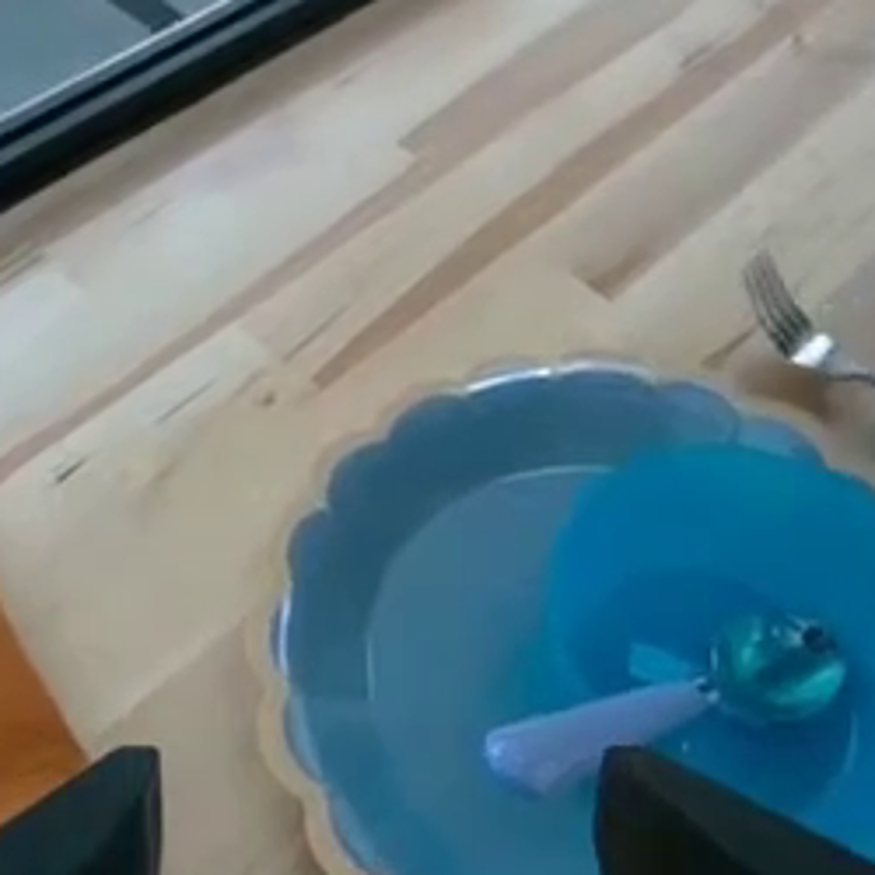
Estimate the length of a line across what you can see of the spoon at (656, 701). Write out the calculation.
Real size ≈ 10.5 cm
Edges: (484, 751), (837, 650)
Size in pixels = √((837 - 484)² + (751 - 650)²) = 367 px
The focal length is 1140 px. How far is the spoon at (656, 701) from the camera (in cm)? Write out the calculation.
Depth = focal length × real size / size in pixels = 1140 × 10.5 / 367 = 32.6 cm
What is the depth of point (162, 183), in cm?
43.8
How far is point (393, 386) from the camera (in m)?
0.395
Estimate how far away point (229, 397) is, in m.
0.387
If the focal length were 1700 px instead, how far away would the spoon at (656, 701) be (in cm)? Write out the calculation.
Depth = focal length × real size / size in pixels = 1700 × 10.5 / 367 = 48.6 cm
